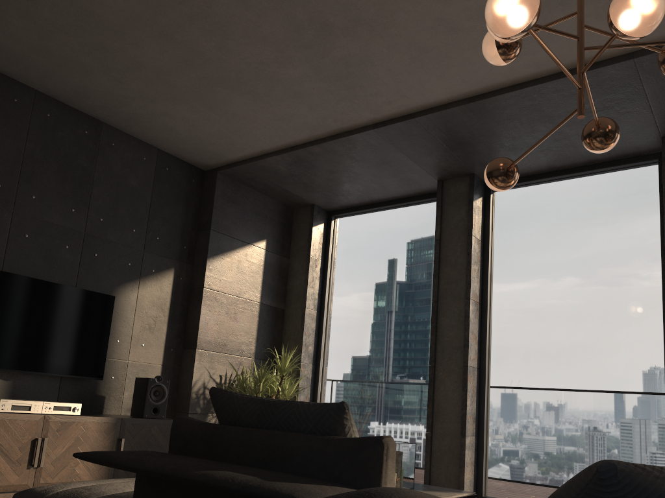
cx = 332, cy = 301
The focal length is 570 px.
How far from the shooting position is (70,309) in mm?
4604

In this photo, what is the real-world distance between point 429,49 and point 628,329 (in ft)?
8.87

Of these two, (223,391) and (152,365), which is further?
(152,365)

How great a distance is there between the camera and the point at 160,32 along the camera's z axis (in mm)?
3723

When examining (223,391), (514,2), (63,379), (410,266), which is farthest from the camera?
(410,266)

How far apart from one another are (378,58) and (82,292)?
2948 millimetres

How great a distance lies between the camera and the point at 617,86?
12.6ft

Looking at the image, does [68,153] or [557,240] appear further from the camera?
[557,240]

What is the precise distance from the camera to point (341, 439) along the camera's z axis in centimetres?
138

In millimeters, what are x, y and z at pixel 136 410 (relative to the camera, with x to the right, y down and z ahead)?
(-1633, 905, 4768)

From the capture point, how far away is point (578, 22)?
2535mm

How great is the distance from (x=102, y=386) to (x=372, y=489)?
428 centimetres

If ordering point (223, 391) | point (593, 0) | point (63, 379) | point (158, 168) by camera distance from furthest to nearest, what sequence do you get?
point (158, 168) → point (63, 379) → point (593, 0) → point (223, 391)

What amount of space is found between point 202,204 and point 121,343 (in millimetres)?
1661

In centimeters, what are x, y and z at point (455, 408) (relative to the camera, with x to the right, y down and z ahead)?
(109, 94, 506)

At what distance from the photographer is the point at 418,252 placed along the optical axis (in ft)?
19.4

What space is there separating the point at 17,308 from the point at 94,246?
0.87 m

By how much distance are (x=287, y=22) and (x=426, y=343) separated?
3244mm

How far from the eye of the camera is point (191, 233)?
5.74 m

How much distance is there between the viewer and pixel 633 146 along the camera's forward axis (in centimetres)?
464

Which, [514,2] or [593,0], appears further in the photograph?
[593,0]

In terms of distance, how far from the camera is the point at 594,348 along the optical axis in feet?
15.5

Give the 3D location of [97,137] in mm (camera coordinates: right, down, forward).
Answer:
(-2032, -1419, 4963)
